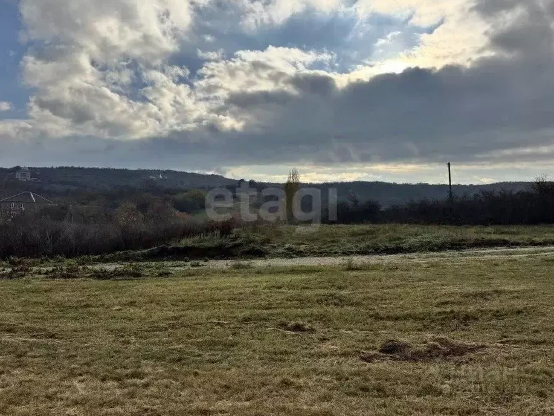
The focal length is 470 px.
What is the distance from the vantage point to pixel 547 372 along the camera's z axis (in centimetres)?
503

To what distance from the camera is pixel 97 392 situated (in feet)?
15.3

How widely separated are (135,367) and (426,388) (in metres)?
3.25

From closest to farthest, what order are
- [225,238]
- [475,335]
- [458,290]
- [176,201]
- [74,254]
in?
[475,335], [458,290], [225,238], [74,254], [176,201]

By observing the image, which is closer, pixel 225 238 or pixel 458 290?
pixel 458 290

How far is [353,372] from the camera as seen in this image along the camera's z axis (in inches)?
202

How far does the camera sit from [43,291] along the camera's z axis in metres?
11.9

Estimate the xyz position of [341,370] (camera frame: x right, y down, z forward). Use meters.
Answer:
(0.72, 1.82, 5.24)

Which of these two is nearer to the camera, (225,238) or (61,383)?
(61,383)

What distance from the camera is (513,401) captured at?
432 cm

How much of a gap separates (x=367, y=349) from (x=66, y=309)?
6.35 meters

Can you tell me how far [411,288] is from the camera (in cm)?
1072

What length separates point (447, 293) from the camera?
390 inches

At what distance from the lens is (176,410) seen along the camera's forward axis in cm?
419

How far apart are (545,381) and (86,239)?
1279 inches

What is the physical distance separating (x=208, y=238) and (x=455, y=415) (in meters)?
24.0

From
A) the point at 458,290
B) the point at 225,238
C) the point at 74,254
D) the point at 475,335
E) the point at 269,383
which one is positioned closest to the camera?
the point at 269,383

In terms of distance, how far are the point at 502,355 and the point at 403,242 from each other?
18122 mm

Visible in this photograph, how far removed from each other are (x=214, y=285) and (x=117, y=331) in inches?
189

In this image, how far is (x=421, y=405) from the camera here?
4.22 meters

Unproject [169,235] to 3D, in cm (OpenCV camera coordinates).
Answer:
(-749, 192, 3241)

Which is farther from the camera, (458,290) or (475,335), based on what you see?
(458,290)

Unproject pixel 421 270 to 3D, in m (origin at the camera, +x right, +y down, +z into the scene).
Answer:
(4.35, 1.88, 14.03)
